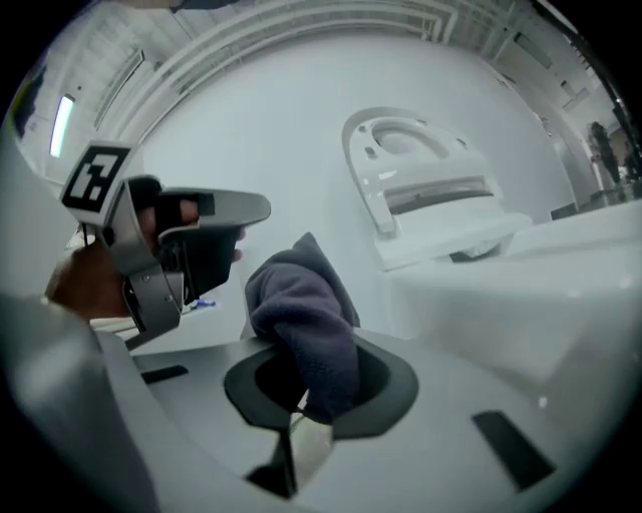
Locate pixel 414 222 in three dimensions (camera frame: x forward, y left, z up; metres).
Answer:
(0.272, -0.179, 0.062)

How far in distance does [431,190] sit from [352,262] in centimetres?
32.3

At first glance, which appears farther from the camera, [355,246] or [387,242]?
[355,246]

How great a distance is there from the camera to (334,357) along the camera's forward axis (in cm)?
7.0

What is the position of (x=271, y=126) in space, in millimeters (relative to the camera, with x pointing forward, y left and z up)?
(617, 275, 654)

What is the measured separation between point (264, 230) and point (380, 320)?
0.545m

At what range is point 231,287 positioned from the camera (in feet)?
1.460

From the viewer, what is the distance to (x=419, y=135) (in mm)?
400

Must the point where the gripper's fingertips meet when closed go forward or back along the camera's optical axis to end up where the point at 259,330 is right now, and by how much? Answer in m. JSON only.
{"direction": "back", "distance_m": 0.022}

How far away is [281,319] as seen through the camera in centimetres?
8.1

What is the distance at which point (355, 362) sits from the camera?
0.071 metres

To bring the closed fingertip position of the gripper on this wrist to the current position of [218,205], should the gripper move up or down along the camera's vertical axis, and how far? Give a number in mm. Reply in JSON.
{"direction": "up", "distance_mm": 93}

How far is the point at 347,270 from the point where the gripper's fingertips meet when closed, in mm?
422

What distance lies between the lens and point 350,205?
0.534 m

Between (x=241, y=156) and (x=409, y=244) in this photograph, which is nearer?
(x=409, y=244)

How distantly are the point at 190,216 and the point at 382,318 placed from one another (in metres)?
0.553

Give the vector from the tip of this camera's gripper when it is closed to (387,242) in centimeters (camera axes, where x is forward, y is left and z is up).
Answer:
(17.6, -13.0, 7.4)

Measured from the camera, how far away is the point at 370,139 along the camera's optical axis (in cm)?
36.9

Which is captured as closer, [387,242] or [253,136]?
[387,242]

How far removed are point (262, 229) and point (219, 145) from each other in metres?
0.654

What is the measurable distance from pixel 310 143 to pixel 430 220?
1.947ft

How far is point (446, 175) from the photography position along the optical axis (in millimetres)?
278

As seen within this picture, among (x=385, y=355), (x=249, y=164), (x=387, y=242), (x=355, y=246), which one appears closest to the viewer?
(x=385, y=355)

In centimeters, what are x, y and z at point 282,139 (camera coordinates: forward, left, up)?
(59.9, 20.0, 53.9)

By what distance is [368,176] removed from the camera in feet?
1.011

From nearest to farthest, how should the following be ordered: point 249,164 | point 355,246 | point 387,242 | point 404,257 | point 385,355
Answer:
point 385,355, point 404,257, point 387,242, point 355,246, point 249,164

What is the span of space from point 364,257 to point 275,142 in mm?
661
